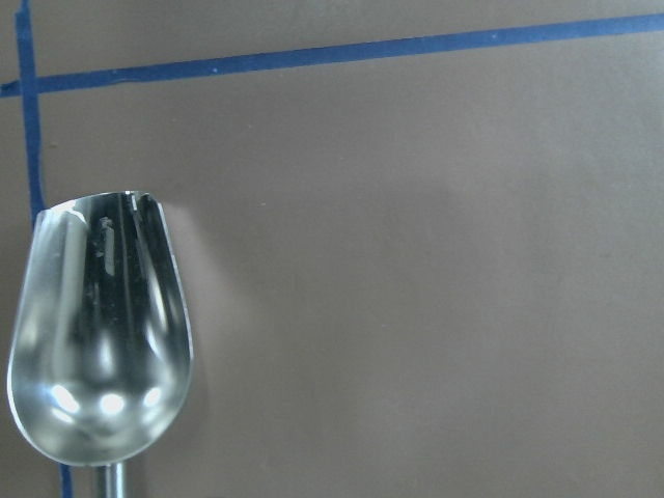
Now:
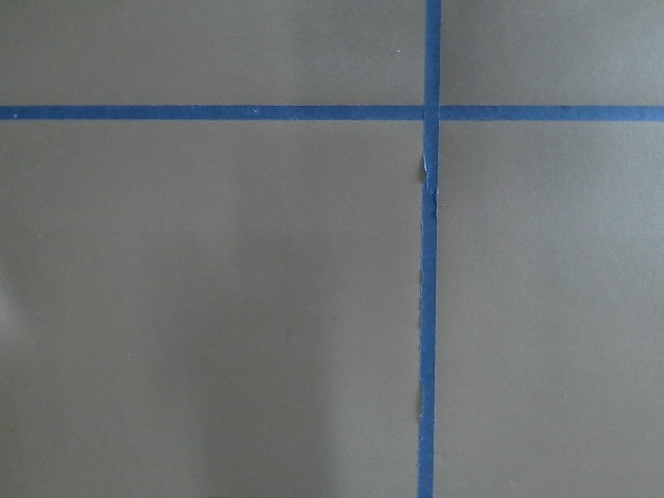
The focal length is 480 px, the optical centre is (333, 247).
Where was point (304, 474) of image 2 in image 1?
[592, 428]
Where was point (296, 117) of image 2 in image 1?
[540, 39]
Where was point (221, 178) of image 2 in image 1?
[464, 116]
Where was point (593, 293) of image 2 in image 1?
out of view
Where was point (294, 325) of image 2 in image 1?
[564, 269]
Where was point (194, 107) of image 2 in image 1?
[424, 39]
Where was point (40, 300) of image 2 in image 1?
[275, 276]
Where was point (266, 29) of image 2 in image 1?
out of view
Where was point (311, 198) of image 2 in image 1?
[567, 127]
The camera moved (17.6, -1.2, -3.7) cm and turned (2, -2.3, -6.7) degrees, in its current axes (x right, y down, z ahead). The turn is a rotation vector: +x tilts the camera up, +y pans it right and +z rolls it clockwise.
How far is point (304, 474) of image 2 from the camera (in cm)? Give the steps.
Same point in image 1: (592, 428)
Lens distortion: small
Without the rotation = (592, 428) rotated by (-2, 2.3, 6.7) degrees = (597, 483)
Parallax in x = 597 - 304 = 293 px
Pixels from centre = 597 - 333 = 264 px
Depth = (focal length * move right - pixels from centre * move ahead) / parallax = (480 * 17.6 - 264 * (-3.7)) / 293 = (8448 - (-976.8)) / 293 = 9424.8 / 293 = 32.2 cm
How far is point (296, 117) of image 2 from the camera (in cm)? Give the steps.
Same point in image 1: (540, 39)
Lens distortion: small
Without the rotation = (540, 39) rotated by (-2, 2.3, 6.7) degrees = (582, 81)
Parallax in x = 582 - 296 = 286 px
Pixels from centre = 582 - 333 = 249 px
Depth = (focal length * move right - pixels from centre * move ahead) / parallax = (480 * 17.6 - 249 * (-3.7)) / 286 = (8448 - (-921.3)) / 286 = 9369.3 / 286 = 32.8 cm
